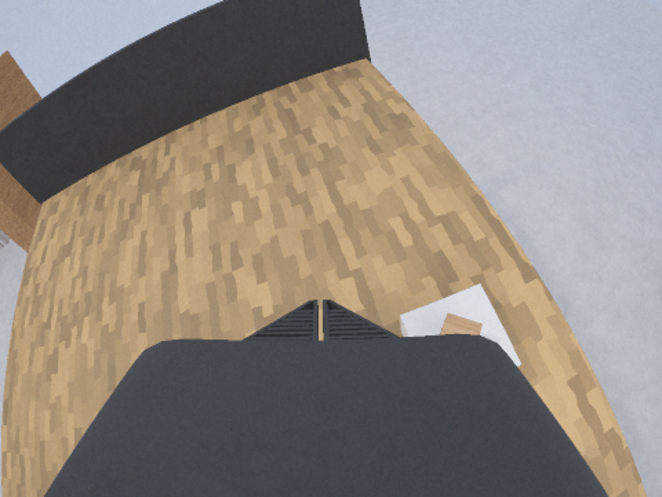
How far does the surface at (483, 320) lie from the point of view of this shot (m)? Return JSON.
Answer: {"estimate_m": 0.388}
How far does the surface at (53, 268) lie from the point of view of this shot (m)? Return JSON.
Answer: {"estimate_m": 0.666}
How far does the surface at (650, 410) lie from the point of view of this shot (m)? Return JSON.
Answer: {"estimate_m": 0.864}
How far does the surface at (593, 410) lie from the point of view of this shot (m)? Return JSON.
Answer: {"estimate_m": 0.339}
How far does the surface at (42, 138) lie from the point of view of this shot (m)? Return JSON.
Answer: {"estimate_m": 0.703}
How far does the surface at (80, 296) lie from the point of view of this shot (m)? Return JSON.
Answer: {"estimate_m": 0.601}
